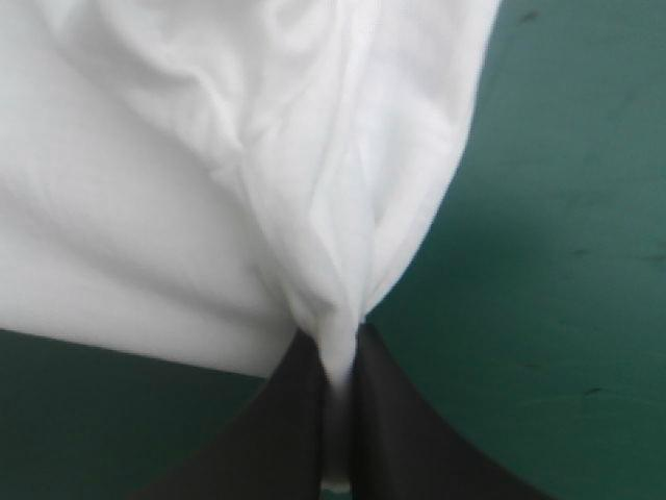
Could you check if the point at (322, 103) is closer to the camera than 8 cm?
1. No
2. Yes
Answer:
1
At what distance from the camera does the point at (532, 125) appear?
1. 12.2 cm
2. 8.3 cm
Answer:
1
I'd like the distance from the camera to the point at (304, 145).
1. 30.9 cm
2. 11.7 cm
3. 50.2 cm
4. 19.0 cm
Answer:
2
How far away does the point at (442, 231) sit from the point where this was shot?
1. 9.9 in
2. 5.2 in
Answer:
2
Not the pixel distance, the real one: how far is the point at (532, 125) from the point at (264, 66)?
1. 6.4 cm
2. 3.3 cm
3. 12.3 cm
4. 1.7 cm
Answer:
1
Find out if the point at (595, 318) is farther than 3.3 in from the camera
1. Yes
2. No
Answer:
1
